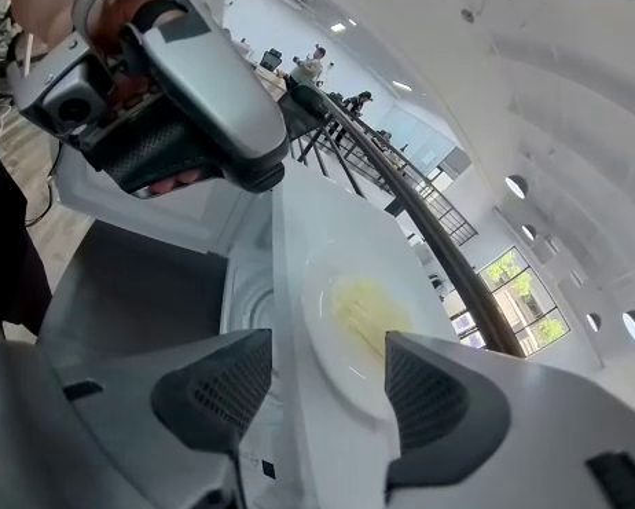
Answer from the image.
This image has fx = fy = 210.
Q1. Does the camera see the point at (444, 83) at a greater distance than the point at (413, 194)? Yes or no?
A1. Yes

Q2. Estimate the distance between the camera and the point at (457, 105). Answer in m.
A2. It's about 2.607 m away.

Q3. Between the point at (316, 271) and the point at (158, 238), how much farther out is the latter? Answer in m.
A3. Roughly 0.169 m farther from the camera.

Q4. Guess how far the point at (232, 102) is from the lens. Answer in m.
A4. Maybe 0.066 m.

Q5. At what distance from the camera does the point at (325, 103) appear? Answer in m.
A5. Approximately 1.451 m.

Q6. Measure how far the point at (325, 103) and the point at (457, 105) are from each other. Answer in m.
A6. Approximately 2.902 m.

